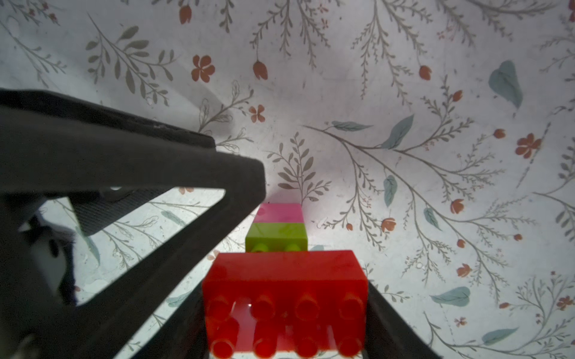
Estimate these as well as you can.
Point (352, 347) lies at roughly 2.9 in from the camera.
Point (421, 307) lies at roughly 7.0 in from the camera.
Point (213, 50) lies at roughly 5.3 in from the camera.
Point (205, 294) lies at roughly 2.9 in from the camera.
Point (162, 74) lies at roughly 5.4 in from the camera.
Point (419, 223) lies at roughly 6.3 in from the camera.
